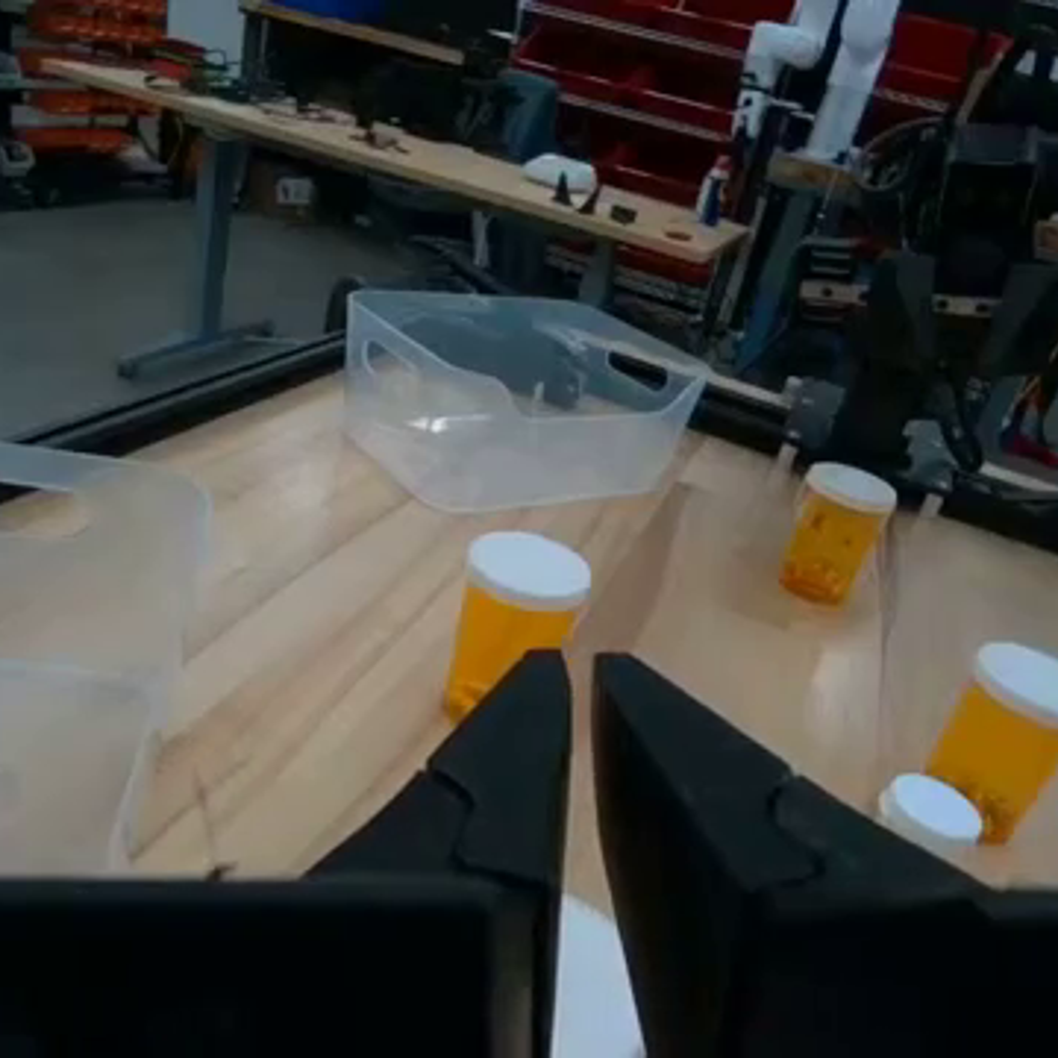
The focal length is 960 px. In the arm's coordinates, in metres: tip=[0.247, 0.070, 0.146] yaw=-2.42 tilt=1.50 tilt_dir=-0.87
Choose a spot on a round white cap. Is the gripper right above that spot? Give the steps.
Round white cap: pixel (853, 486)
Going straight down, the gripper lands: below the image
Offset right in the image ≈ 0.194 m
Offset up in the image ≈ 0.373 m
Image right, in the arm's axes = (cos(yaw), sin(yaw)) = (cos(-2.42), sin(-2.42)) = (-0.751, -0.661)
Image up, in the arm's axes = (-sin(yaw), cos(yaw)) = (0.661, -0.751)
Move = offset right × image right + offset up × image up = 0.194 × (-0.751, -0.661) + 0.373 × (0.661, -0.751) = (0.101, -0.408) m
Target = tip + move = (0.247, 0.070) + (0.101, -0.408) = (0.348, -0.338) m
Length of the move = √(0.101² + (-0.408)²) = 0.420 m
Lined up (within 0.02 m)? 0.420 ≥ 0.02, so no
